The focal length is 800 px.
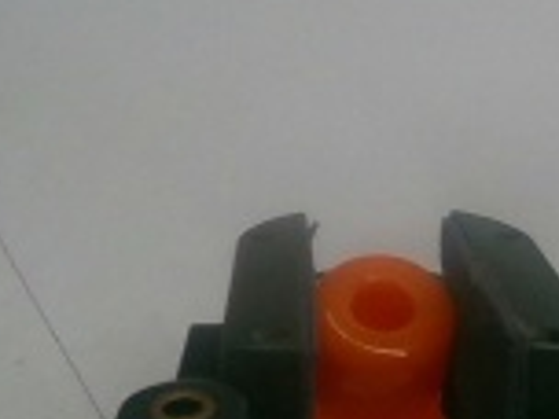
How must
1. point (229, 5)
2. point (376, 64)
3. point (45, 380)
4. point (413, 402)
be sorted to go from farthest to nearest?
point (229, 5) → point (376, 64) → point (45, 380) → point (413, 402)

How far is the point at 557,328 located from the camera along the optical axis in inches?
2.92

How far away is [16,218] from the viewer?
0.590 ft

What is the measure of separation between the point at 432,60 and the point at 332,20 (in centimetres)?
3.1

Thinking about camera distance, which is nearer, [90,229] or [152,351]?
[152,351]

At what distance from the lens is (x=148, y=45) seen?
21.8 cm

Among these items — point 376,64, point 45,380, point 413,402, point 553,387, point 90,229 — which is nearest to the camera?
point 553,387

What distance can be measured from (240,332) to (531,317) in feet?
0.092

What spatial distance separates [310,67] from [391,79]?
2.1cm

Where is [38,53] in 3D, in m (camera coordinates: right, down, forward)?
(-0.065, -0.042, 0.220)

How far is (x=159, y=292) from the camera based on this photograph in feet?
0.534

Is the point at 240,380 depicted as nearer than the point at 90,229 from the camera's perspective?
Yes

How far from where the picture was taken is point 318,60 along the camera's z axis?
208mm

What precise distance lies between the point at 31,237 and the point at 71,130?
0.034 m

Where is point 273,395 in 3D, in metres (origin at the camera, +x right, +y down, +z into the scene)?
(0.000, 0.017, 0.075)

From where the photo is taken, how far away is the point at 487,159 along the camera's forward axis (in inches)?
7.05

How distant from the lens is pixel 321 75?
204 mm

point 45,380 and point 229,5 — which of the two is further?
point 229,5

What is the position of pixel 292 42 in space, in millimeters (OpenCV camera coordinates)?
(4, -44, 214)

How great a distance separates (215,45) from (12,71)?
54 mm

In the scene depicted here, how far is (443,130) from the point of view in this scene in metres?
0.187

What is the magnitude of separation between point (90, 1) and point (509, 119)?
4.90 inches

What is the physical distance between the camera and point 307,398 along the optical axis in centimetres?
7.5
